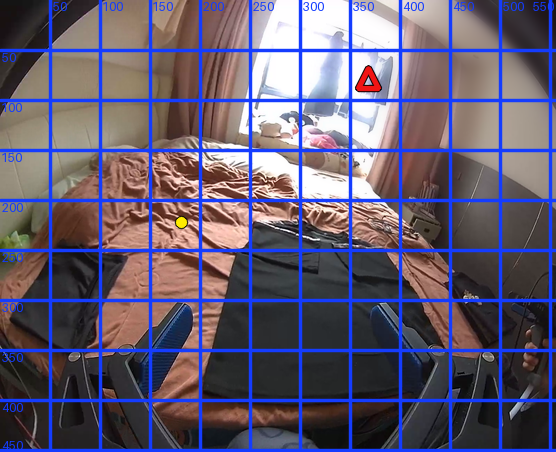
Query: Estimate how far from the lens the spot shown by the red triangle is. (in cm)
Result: 153.0 centimeters.
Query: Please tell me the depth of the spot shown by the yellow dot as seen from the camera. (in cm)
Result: 65.5 centimeters.
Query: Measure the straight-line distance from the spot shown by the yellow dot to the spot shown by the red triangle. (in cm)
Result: 217.0 centimeters.
